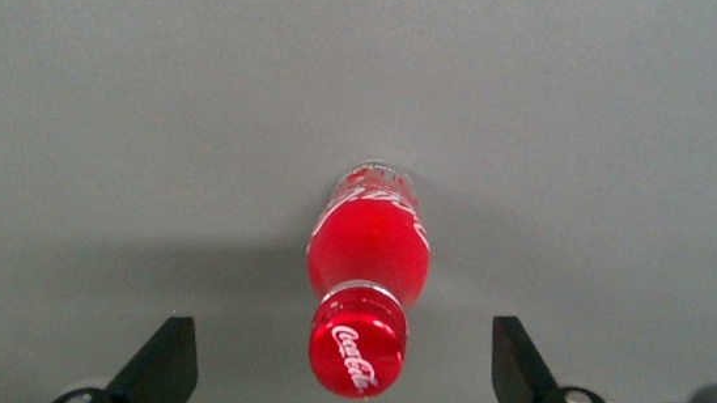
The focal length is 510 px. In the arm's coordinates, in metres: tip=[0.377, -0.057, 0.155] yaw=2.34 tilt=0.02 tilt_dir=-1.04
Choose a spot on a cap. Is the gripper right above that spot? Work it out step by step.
Cap: pixel (356, 357)
Where the gripper would land: (338, 326)
Offset right in the image ≈ 0.006 m
Offset up in the image ≈ 0.004 m
Image right, in the arm's axes = (cos(yaw), sin(yaw)) = (cos(2.34), sin(2.34)) = (-0.696, 0.718)
Image up, in the arm's axes = (-sin(yaw), cos(yaw)) = (-0.718, -0.696)
Move = offset right × image right + offset up × image up = 0.006 × (-0.696, 0.718) + 0.004 × (-0.718, -0.696) = (-0.007, 0.002) m
New position = tip + move = (0.377, -0.057) + (-0.007, 0.002) = (0.370, -0.055) m
Distance to move = √((-0.007)² + 0.002²) = 0.007 m
Lined up (within 0.02 m)? 0.007 < 0.02, so yes
